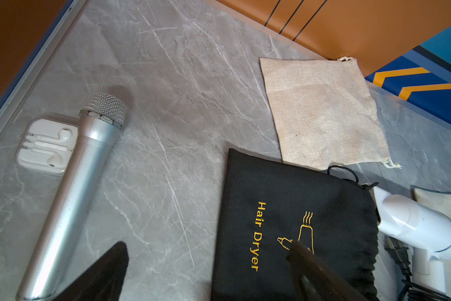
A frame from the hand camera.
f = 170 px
Question: Is the white hair dryer seen at <414, 224> to the left or right of the gripper in the image? Answer in JSON.
Answer: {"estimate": "right"}

Question: is the claw on the left of the silver microphone seen at <103, 112>? Answer in JSON.
Answer: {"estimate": false}

Question: Is the white hair dryer seen at <414, 224> located up or down from the silver microphone seen at <103, 112>, as seen in the picture? Answer in JSON.
Answer: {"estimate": "down"}

